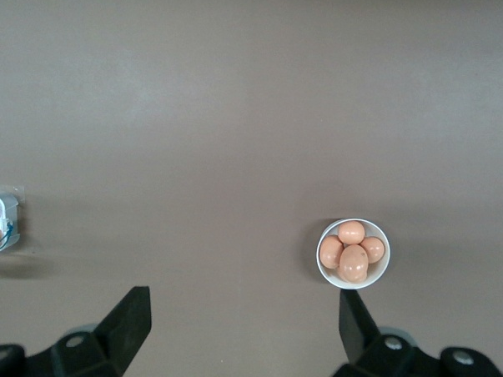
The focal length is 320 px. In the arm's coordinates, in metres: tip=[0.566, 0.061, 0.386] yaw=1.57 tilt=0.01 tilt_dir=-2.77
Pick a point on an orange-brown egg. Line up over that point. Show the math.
Orange-brown egg: pixel (330, 249)
Spot straight below the gripper: (261, 189)
Error right in the image ≈ 0.110 m
Error up in the image ≈ -0.093 m
Image right, in the arm's axes = (cos(yaw), sin(yaw)) = (cos(1.57), sin(1.57)) = (0.001, 1.000)
Image up, in the arm's axes = (-sin(yaw), cos(yaw)) = (-1.000, 0.001)
Move = error right · image right + error up · image up = 0.110 · (0.001, 1.000) + (-0.093) · (-1.000, 0.001) = (0.093, 0.110) m
Target = tip + move = (0.566, 0.061) + (0.093, 0.110) = (0.659, 0.171) m
Length of the move = √(0.093² + 0.110²) = 0.144 m
Lined up to begin with (within 0.02 m)? 0.144 ≥ 0.02, so no
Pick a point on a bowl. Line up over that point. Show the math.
Bowl: pixel (377, 268)
Spot straight below the gripper: (261, 189)
Error right in the image ≈ 0.189 m
Error up in the image ≈ -0.129 m
Image right, in the arm's axes = (cos(yaw), sin(yaw)) = (cos(1.57), sin(1.57)) = (0.001, 1.000)
Image up, in the arm's axes = (-sin(yaw), cos(yaw)) = (-1.000, 0.001)
Move = error right · image right + error up · image up = 0.189 · (0.001, 1.000) + (-0.129) · (-1.000, 0.001) = (0.129, 0.189) m
Target = tip + move = (0.566, 0.061) + (0.129, 0.189) = (0.695, 0.250) m
Length of the move = √(0.129² + 0.189²) = 0.229 m
Lined up to begin with (within 0.02 m)? 0.229 ≥ 0.02, so no
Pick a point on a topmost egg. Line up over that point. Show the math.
Topmost egg: pixel (351, 231)
Spot straight below the gripper: (261, 189)
Error right in the image ≈ 0.143 m
Error up in the image ≈ -0.063 m
Image right, in the arm's axes = (cos(yaw), sin(yaw)) = (cos(1.57), sin(1.57)) = (0.001, 1.000)
Image up, in the arm's axes = (-sin(yaw), cos(yaw)) = (-1.000, 0.001)
Move = error right · image right + error up · image up = 0.143 · (0.001, 1.000) + (-0.063) · (-1.000, 0.001) = (0.063, 0.143) m
Target = tip + move = (0.566, 0.061) + (0.063, 0.143) = (0.629, 0.204) m
Length of the move = √(0.063² + 0.143²) = 0.156 m
Lined up to begin with (within 0.02 m)? 0.156 ≥ 0.02, so no
